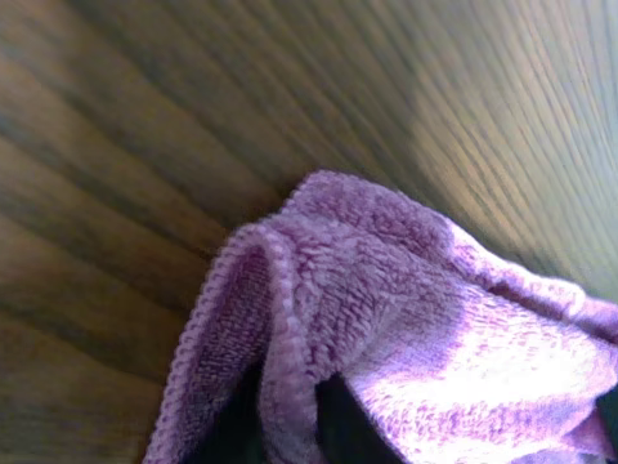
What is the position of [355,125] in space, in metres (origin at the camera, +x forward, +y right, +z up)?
(0.107, 0.012, 0.027)

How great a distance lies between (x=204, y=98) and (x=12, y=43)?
0.104 ft

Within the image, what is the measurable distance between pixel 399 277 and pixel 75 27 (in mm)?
86

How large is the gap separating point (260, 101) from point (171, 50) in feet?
0.068

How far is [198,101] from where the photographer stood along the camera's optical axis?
80 mm

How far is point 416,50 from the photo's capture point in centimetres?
11.4

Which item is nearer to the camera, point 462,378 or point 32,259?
point 32,259

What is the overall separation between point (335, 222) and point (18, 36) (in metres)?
0.070

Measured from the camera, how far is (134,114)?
0.073 metres

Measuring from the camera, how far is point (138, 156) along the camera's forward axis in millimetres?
75

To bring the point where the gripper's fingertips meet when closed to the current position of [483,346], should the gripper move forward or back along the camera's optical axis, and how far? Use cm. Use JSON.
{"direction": "forward", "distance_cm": 4.3}

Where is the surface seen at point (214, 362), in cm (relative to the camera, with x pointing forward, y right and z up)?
(8.6, -2.0, -2.7)

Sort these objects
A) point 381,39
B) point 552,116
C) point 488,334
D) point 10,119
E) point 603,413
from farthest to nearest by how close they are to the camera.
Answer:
point 603,413, point 552,116, point 488,334, point 381,39, point 10,119

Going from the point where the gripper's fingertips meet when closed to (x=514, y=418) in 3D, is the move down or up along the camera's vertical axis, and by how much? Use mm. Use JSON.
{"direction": "down", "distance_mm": 44}

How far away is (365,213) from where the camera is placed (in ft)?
0.350

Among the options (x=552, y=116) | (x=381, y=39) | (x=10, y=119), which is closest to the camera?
(x=10, y=119)

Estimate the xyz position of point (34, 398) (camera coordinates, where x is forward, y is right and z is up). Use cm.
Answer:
(7.3, -5.0, -3.1)

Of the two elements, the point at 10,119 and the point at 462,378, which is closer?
the point at 10,119

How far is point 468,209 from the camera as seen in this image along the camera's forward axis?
0.491 feet

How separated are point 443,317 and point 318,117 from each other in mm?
66

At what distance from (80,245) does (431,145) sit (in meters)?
0.100

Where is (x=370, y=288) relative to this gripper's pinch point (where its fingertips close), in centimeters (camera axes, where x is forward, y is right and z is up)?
(0.5, 2.1, 2.1)

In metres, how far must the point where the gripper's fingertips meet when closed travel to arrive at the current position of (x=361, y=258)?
0.034

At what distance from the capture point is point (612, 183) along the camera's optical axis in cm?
23.7

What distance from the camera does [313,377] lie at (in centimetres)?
8.0

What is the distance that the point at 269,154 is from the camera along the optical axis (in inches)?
3.65
